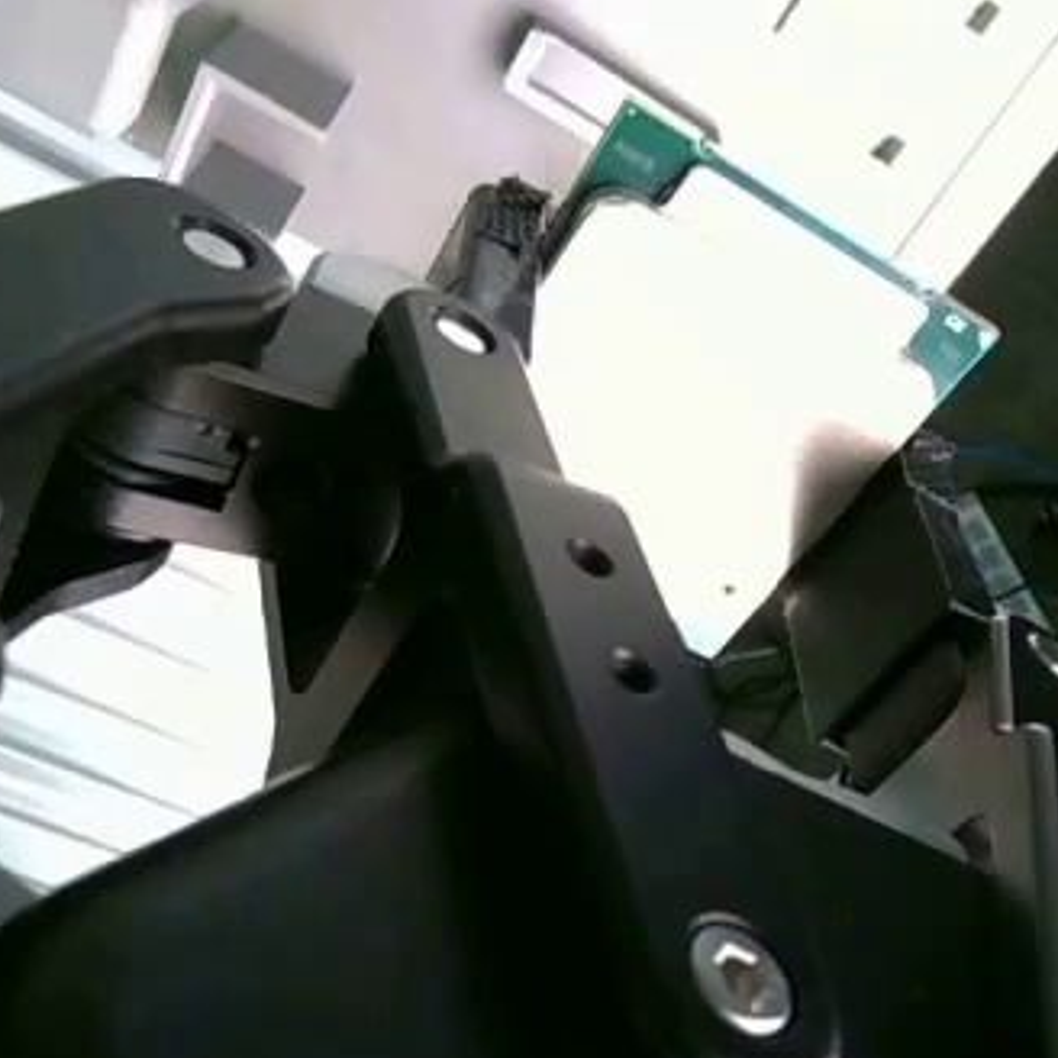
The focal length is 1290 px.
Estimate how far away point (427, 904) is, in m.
0.073
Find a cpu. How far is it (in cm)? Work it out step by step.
Pixel: (762, 298)
Endpoints: (552, 227), (850, 494)
Span in the image = √((850 − 552)² + (494 − 227)²) = 400 px
True span ≈ 4.7 cm
Depth = focal length × true span ÷ span in the image = 1290 × 4.7 ÷ 400 = 15.2 cm
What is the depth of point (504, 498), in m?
0.092
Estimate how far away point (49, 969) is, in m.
0.060
